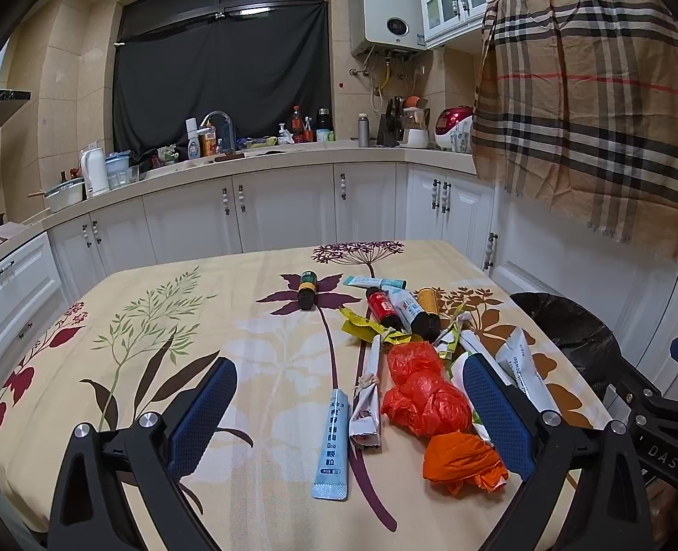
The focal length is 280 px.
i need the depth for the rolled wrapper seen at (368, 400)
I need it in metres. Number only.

0.200

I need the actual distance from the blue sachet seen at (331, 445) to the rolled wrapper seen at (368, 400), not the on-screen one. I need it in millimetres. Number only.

48

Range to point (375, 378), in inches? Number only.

8.6

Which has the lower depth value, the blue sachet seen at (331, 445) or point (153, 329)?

blue sachet seen at (331, 445)

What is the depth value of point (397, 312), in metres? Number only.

0.300

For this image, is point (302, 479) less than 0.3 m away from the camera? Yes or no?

Yes.

